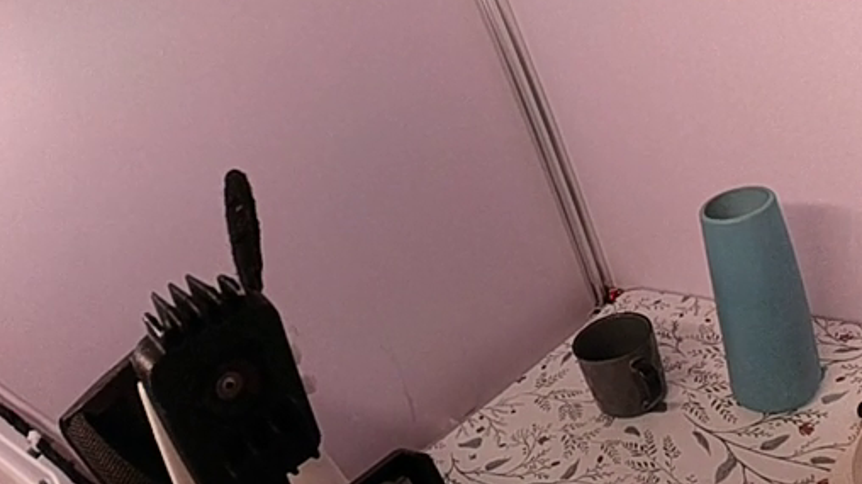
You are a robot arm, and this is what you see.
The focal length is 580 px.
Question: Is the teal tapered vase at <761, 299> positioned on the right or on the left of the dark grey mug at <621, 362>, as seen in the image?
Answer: right

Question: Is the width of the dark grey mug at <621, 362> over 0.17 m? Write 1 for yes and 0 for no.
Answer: 0

